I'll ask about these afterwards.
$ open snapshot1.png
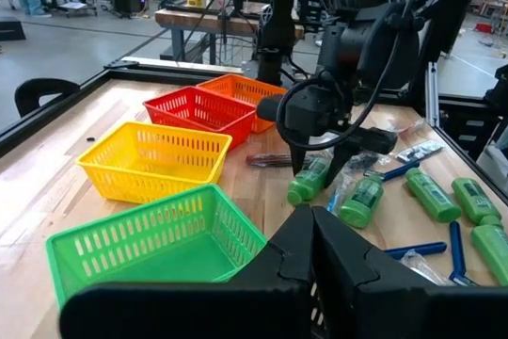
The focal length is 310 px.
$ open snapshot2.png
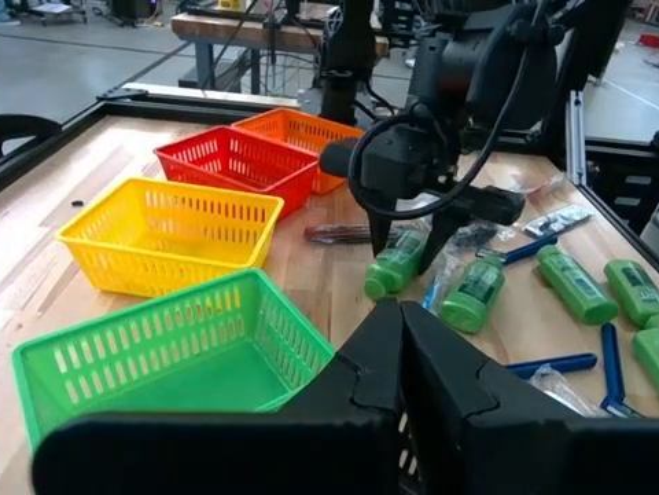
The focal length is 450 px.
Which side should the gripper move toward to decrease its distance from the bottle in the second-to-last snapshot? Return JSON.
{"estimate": "right"}
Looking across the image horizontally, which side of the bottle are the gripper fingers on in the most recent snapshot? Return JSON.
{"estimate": "left"}
